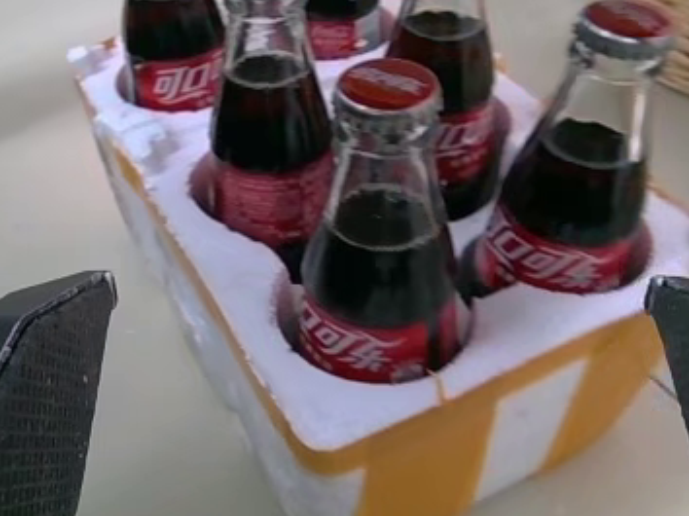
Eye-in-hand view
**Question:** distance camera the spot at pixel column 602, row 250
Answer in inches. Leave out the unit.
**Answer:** 9.8

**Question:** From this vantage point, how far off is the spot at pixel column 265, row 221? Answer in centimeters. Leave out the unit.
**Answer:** 28.1

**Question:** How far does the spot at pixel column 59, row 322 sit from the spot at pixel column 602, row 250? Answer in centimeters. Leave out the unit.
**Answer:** 20.3

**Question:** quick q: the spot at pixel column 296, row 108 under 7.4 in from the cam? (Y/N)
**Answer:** N.

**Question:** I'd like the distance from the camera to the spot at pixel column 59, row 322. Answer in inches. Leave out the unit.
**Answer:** 3.2

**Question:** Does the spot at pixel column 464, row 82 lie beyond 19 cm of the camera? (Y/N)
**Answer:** Y.

